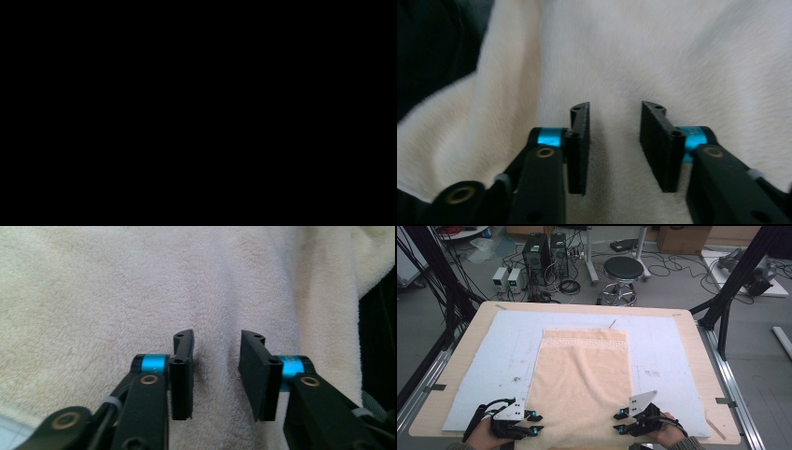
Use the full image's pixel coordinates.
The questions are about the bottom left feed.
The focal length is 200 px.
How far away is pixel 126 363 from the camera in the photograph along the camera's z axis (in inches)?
4.40

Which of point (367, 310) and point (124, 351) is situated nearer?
point (124, 351)

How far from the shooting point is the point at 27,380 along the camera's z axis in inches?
4.11

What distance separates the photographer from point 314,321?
0.177 meters

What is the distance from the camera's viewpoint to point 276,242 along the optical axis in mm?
184

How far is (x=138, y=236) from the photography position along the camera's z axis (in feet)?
0.524

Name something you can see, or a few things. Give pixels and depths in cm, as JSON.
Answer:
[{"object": "towel", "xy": [116, 287], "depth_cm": 13.6}]

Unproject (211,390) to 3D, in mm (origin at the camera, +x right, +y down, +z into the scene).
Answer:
(6, 25, 97)

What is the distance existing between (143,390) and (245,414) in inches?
2.07

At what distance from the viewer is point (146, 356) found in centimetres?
8.5

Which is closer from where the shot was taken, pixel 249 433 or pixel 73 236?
pixel 249 433

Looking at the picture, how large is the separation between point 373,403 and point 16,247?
0.297m

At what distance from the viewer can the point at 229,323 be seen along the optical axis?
4.93 inches

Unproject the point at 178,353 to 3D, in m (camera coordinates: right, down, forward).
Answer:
(-0.008, 0.006, 0.080)

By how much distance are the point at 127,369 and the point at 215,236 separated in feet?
0.431

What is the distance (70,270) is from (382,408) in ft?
0.847

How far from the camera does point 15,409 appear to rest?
0.098 metres

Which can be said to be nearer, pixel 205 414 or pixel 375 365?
pixel 205 414
